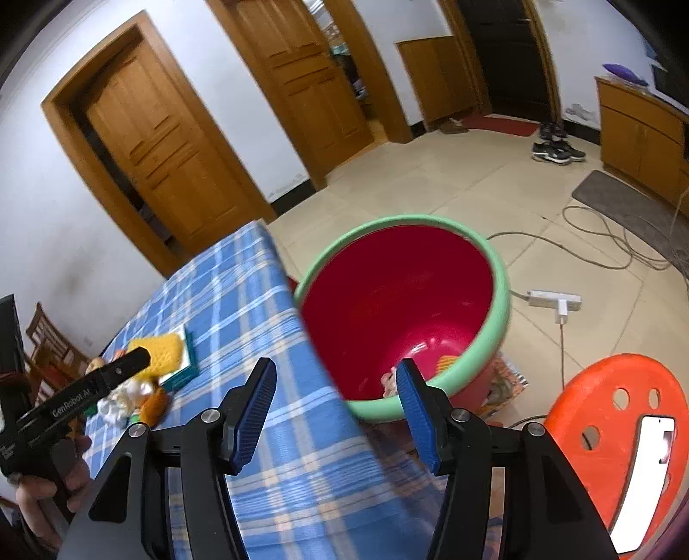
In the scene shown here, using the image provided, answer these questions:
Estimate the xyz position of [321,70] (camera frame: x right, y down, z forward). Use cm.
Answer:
(-14.8, -190.4, 165.5)

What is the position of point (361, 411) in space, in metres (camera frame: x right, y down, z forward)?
(0.017, 0.088, 0.186)

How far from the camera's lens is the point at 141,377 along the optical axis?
0.24 m

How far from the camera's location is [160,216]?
1.85m

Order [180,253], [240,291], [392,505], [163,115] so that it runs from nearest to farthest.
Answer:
[392,505]
[240,291]
[163,115]
[180,253]

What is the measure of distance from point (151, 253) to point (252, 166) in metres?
0.98

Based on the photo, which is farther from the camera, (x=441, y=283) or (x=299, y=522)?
(x=441, y=283)

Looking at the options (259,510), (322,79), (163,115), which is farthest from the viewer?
(322,79)

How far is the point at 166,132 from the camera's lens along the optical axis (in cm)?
139.4

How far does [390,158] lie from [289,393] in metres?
2.04

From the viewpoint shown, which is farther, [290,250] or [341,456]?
[290,250]

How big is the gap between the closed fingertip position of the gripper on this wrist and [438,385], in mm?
83

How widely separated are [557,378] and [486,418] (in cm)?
39.5

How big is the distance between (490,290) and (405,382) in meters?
0.20

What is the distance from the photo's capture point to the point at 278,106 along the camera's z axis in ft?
4.75

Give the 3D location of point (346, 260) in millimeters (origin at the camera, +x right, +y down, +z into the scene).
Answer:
(11, -46, 358)

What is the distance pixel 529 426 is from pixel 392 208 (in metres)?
1.42

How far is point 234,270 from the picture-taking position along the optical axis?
1.258 feet

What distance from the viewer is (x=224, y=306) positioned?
0.34 m

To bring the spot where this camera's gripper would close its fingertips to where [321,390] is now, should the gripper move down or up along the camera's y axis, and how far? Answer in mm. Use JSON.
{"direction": "down", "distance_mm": 38}

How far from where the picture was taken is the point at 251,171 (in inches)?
64.24

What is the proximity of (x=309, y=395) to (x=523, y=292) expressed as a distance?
0.83 metres

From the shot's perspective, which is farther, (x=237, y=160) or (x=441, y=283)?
(x=237, y=160)

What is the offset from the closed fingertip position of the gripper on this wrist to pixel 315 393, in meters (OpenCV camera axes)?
(-0.020, 0.041, 0.069)

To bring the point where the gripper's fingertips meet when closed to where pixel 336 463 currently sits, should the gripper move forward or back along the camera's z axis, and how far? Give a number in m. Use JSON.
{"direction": "forward", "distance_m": 0.023}

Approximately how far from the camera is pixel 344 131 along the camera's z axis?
2065mm

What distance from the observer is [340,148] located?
209.9 cm
